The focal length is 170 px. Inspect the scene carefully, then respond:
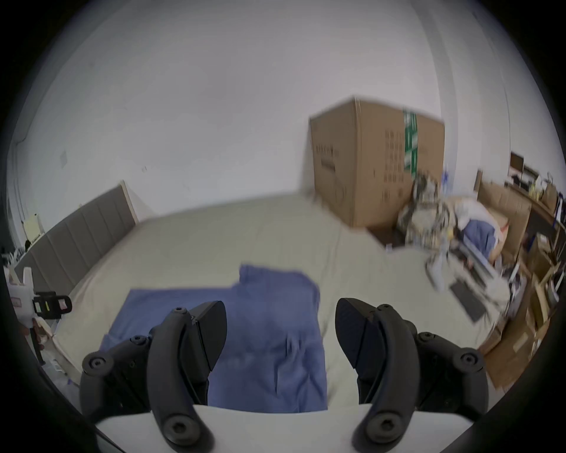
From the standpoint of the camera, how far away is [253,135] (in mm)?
968

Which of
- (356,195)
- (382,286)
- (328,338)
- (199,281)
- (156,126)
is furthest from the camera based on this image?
(156,126)

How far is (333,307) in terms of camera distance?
0.370 m

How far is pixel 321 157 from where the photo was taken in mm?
913

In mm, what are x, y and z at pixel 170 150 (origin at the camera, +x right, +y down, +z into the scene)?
(-788, -538, 923)

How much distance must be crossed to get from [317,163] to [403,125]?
612 millimetres

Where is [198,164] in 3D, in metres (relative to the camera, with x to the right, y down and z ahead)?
(-0.584, -0.432, 1.005)

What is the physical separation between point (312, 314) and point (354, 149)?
0.549 metres

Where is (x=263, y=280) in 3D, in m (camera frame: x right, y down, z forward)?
(-0.057, 0.153, 0.462)

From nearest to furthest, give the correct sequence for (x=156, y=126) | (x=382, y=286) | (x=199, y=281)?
(x=382, y=286) < (x=199, y=281) < (x=156, y=126)

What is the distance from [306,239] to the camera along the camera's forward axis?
0.637m

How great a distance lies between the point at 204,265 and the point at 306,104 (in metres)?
1.083

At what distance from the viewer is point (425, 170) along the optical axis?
1.803 ft

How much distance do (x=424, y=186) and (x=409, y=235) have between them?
233 millimetres

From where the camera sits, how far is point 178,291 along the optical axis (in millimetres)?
438

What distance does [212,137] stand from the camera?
93.6 centimetres

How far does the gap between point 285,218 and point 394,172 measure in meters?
0.537

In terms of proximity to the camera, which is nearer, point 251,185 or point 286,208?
point 286,208

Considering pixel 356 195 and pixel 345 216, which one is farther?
pixel 345 216

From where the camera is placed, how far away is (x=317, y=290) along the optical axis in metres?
0.416

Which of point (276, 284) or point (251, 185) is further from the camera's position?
point (251, 185)

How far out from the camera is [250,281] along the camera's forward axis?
463 millimetres

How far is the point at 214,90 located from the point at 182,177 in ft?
2.112
